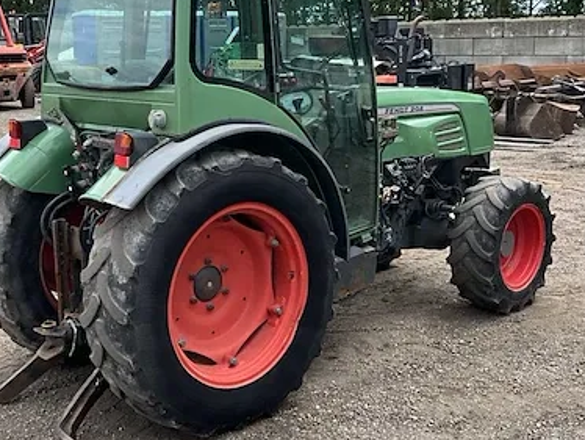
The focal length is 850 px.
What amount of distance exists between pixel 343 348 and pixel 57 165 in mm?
1761

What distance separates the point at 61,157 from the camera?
3905 millimetres

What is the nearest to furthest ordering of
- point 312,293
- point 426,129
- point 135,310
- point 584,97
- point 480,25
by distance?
point 135,310
point 312,293
point 426,129
point 584,97
point 480,25

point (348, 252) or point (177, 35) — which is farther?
point (348, 252)

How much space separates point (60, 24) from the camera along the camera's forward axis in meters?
3.93

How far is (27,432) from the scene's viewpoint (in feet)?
11.8

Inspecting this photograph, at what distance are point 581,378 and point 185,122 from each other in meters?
2.29

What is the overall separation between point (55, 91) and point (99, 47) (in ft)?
1.23

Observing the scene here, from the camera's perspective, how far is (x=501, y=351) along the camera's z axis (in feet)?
14.9

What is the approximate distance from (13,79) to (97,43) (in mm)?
14131

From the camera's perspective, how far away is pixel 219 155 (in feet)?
11.2

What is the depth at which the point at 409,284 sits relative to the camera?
5.67 meters

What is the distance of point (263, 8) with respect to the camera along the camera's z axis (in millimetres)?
3692

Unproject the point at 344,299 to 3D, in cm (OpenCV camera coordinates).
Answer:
(32, 49, 534)

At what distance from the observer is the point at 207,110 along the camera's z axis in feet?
11.3

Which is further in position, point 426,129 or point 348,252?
point 426,129

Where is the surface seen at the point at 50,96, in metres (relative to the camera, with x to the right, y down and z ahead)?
(-1.15, -0.59, 3.99)

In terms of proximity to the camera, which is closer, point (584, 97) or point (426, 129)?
point (426, 129)

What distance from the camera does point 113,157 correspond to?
363 centimetres

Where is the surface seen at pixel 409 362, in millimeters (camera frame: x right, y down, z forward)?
(579, 707, 4381)

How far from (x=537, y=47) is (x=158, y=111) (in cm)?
1408

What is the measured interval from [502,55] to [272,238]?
13.9m

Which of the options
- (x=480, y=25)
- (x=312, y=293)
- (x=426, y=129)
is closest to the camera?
(x=312, y=293)
